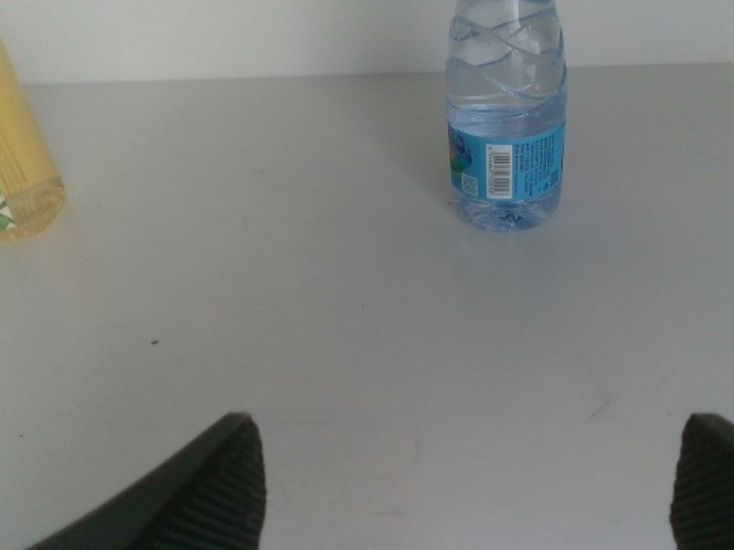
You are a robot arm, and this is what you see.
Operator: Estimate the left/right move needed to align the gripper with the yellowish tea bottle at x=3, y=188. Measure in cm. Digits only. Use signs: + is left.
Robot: 26.0
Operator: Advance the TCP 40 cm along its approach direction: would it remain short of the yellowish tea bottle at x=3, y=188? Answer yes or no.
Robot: no
